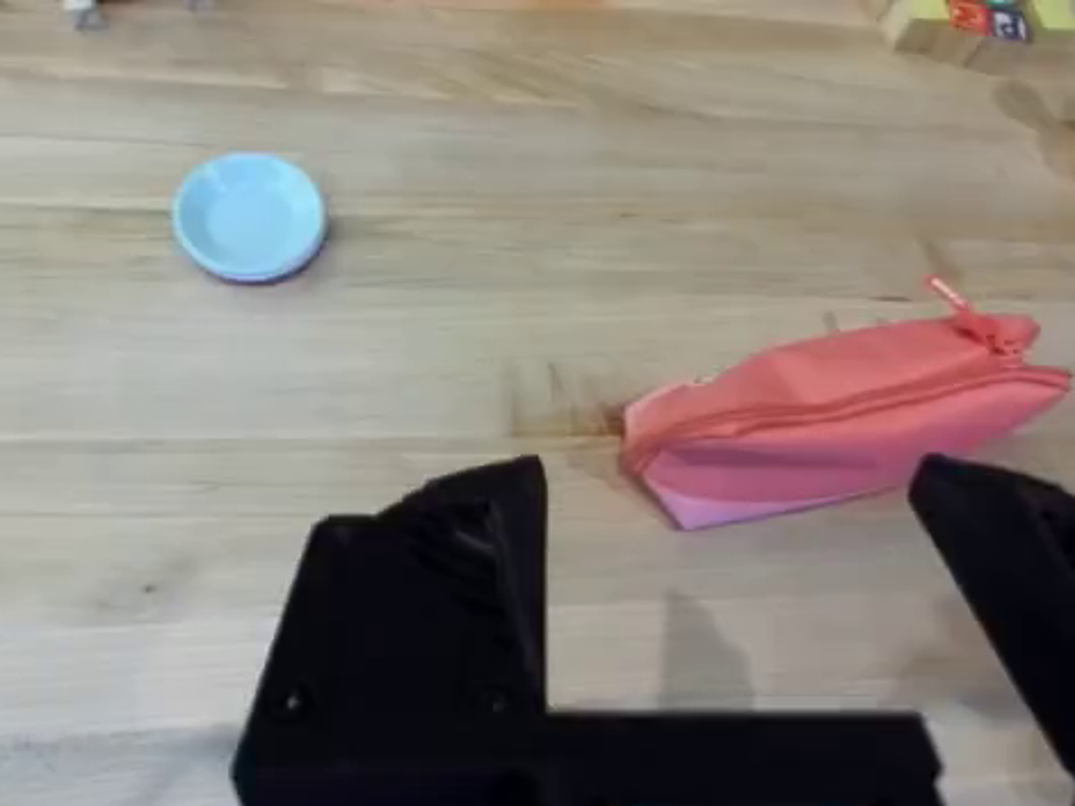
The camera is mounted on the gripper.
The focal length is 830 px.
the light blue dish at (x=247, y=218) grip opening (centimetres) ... 8.2
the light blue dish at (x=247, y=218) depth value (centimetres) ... 46.5
